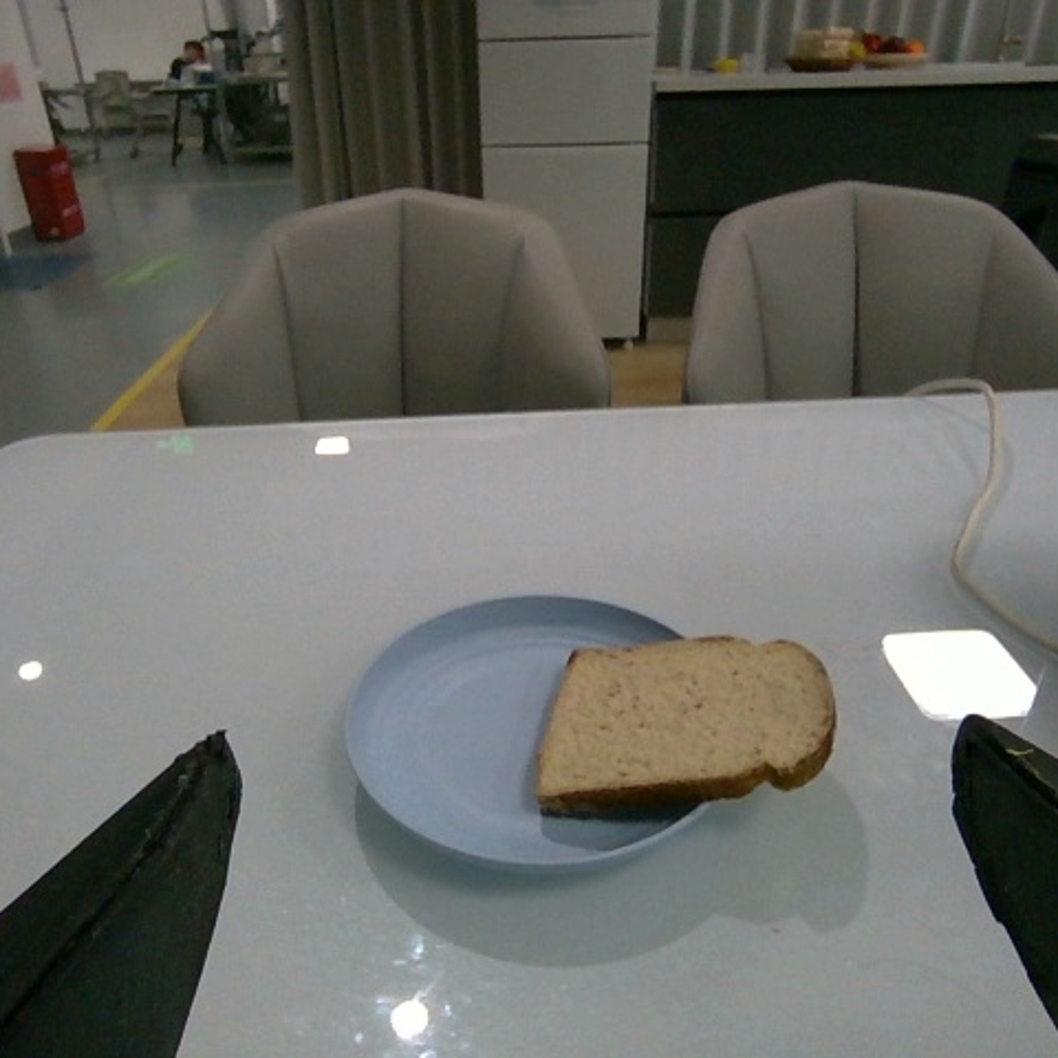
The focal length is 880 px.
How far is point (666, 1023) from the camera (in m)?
0.327
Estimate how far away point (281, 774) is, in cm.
44.3
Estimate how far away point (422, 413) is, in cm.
106.1
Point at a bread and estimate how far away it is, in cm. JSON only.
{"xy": [682, 721], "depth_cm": 41.8}
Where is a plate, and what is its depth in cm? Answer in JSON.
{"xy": [448, 710], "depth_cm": 48.0}
